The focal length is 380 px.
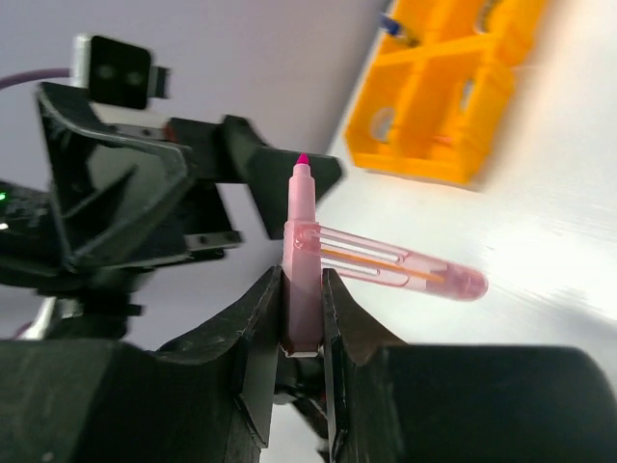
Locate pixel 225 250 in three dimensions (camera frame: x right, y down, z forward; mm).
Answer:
(-59, 14, 243)

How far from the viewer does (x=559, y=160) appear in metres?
0.447

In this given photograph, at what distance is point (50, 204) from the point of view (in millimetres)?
247

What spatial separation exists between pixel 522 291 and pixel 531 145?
0.188 meters

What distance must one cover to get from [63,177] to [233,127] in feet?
0.381

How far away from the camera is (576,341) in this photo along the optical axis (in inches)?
14.97

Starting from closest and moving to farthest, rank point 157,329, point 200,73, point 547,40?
point 547,40, point 200,73, point 157,329

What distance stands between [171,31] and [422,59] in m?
0.426

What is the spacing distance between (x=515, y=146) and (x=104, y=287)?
19.58 inches

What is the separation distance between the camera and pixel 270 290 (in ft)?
0.382

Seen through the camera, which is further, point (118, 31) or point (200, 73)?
point (200, 73)

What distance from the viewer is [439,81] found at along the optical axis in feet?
1.910

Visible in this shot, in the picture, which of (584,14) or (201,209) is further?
(584,14)

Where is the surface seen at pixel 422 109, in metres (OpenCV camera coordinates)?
(0.162, -0.183, 0.577)

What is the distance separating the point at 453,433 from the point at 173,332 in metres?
0.842

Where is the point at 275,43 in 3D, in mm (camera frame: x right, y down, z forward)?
(-82, -365, 744)

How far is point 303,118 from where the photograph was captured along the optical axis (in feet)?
2.677

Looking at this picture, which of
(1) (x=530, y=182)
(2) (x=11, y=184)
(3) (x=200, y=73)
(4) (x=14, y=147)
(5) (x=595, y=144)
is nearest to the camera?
(2) (x=11, y=184)

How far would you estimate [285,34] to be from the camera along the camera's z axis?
2.461 ft

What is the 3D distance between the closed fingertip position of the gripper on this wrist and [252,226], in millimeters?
683

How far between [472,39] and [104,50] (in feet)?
1.503

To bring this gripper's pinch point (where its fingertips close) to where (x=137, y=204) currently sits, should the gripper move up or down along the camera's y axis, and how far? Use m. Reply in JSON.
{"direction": "up", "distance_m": 0.030}

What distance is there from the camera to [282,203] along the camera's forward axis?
23.5 cm

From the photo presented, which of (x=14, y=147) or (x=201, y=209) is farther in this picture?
(x=14, y=147)

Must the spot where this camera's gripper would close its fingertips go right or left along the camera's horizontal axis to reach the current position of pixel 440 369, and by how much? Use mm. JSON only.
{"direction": "right", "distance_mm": 17}

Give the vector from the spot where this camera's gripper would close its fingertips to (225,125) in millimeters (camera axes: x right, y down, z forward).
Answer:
(-60, -93, 122)

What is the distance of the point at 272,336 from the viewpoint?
0.083 metres
